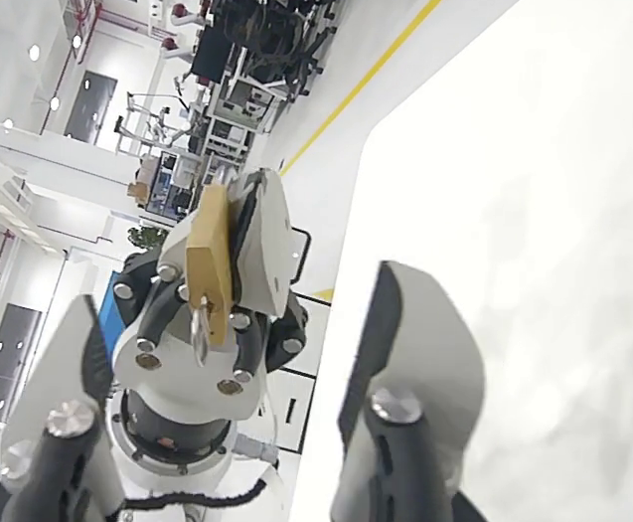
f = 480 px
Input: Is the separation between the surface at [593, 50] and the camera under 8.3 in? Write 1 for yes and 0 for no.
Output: 0
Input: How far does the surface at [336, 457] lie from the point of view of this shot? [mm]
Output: 503 mm
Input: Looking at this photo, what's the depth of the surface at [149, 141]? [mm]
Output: 4874 mm
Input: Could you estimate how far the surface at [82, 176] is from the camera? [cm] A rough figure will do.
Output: 418 cm
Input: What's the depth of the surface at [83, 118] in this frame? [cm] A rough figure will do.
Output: 500 cm
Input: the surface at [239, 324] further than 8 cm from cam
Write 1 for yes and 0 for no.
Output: 1
